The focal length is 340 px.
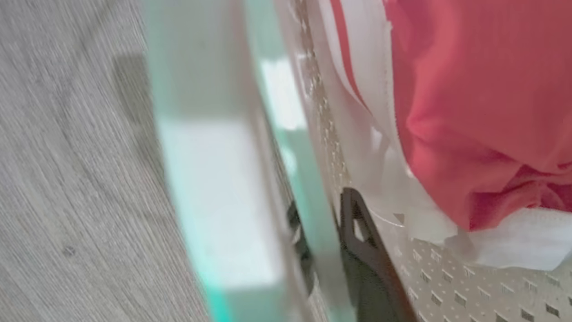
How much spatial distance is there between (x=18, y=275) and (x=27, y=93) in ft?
0.534

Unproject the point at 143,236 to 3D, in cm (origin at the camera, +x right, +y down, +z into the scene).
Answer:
(-11.8, 6.3, 29.7)

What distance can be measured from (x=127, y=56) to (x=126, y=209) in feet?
0.390

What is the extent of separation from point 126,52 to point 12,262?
8.21 inches

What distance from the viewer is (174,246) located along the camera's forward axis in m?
0.301

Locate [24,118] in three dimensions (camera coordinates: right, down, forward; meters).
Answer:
(-0.184, -0.029, 0.265)

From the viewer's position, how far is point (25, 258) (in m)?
0.305

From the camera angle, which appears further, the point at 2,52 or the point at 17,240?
the point at 17,240

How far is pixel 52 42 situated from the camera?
246mm

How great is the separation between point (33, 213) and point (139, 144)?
0.351 feet

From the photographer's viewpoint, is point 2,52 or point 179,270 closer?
point 2,52

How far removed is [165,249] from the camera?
302 mm

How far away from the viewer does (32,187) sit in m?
0.283

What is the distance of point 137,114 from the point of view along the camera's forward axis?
0.863ft

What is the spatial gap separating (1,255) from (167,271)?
0.437ft

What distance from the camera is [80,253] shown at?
303 millimetres

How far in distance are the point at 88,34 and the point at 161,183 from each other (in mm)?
112

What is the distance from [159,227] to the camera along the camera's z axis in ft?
0.966

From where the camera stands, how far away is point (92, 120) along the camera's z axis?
26.5cm

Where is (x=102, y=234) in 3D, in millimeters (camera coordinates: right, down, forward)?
(-150, 61, 297)
